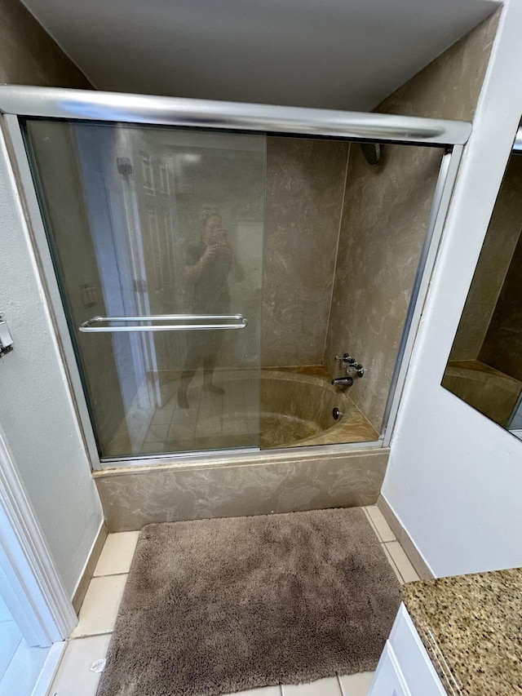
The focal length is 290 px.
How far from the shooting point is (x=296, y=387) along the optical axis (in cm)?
219

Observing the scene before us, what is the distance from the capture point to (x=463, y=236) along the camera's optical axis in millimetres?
1035

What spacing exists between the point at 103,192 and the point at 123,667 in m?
1.70

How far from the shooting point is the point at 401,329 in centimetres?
132

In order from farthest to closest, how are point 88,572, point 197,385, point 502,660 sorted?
1. point 197,385
2. point 88,572
3. point 502,660

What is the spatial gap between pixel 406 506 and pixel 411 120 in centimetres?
154

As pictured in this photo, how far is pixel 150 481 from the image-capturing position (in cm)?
132

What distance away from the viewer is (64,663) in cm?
96

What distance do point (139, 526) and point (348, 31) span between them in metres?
2.17

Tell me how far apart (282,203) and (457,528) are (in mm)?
1987

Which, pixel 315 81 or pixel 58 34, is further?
pixel 315 81

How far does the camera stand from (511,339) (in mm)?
942

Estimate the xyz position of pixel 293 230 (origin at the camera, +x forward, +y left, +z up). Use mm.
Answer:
(2064, -230, 837)

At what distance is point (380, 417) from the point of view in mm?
1498

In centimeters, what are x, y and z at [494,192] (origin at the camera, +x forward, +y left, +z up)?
(92, -75, 50)

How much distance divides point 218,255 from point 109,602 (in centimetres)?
148

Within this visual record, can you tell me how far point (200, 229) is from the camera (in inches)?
51.0

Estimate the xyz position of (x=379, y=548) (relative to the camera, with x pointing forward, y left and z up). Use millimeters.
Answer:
(1331, -545, -922)

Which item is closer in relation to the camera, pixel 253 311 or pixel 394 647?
pixel 394 647

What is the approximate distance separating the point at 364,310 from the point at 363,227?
0.51m

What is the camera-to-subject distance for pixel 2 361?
0.77 meters

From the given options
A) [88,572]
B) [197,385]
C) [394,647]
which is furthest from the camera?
[197,385]
